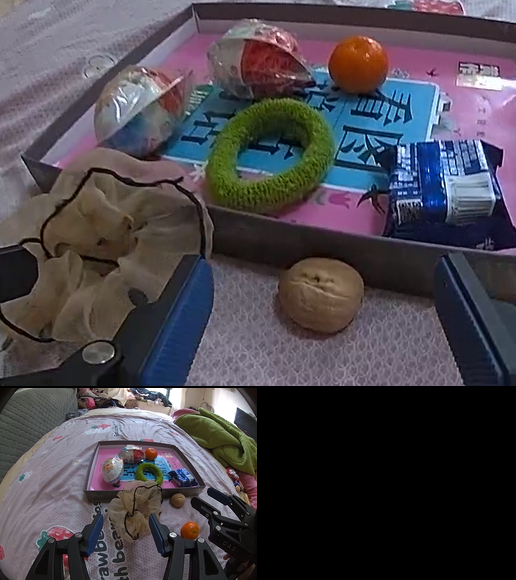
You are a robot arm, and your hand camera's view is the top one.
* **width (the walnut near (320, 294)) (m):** 0.035
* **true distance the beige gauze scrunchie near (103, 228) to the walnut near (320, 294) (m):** 0.097
